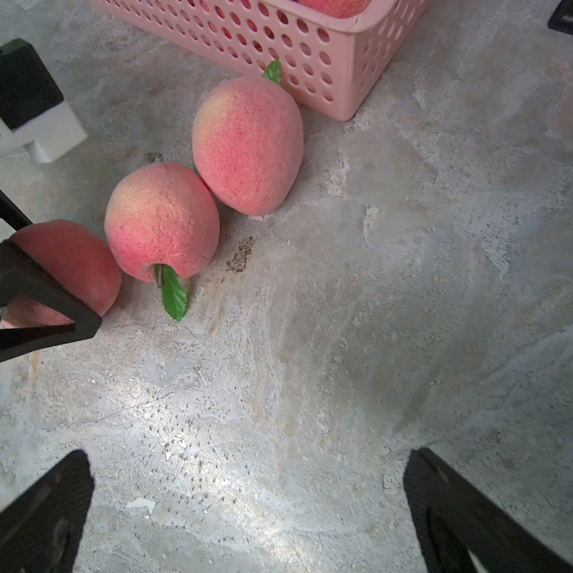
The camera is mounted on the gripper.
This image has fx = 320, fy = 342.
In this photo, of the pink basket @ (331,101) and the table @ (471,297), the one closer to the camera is the table.
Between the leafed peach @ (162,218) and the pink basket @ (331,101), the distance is 0.141 m.
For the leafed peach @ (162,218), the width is 0.072 m.
